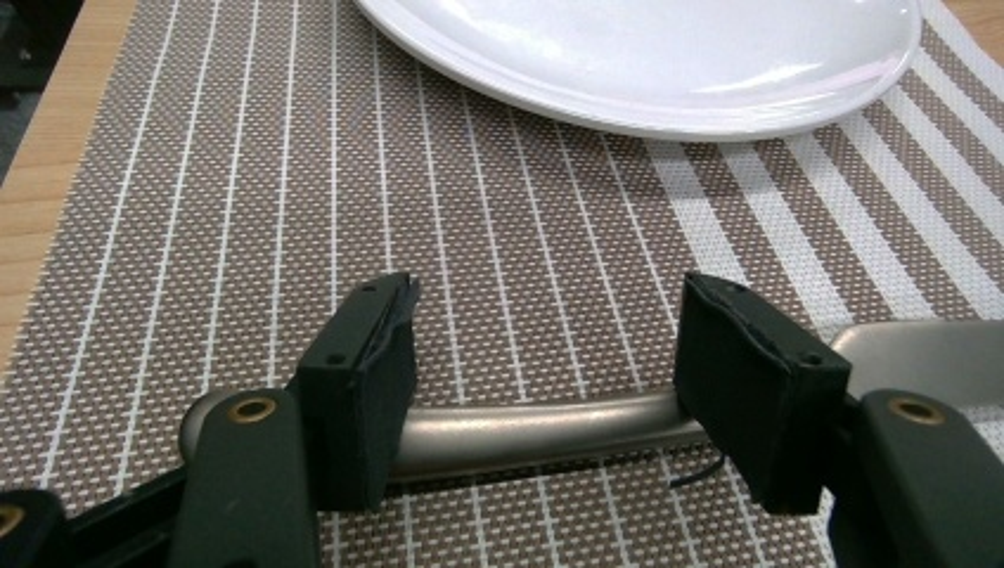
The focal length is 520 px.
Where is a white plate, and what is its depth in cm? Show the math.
Pixel: (678, 69)
Edge pixels: (441, 71), (903, 71)
Span in the image = 903 - 441 = 462 px
Actual span ≈ 13.5 cm
Distance = focal length * actual span / span in the image = 520 * 13.5 / 462 = 15.2 cm
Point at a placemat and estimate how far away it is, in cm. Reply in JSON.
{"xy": [301, 169], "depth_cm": 13.6}
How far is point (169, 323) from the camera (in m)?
0.111
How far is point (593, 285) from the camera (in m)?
0.124
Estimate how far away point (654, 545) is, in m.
0.095
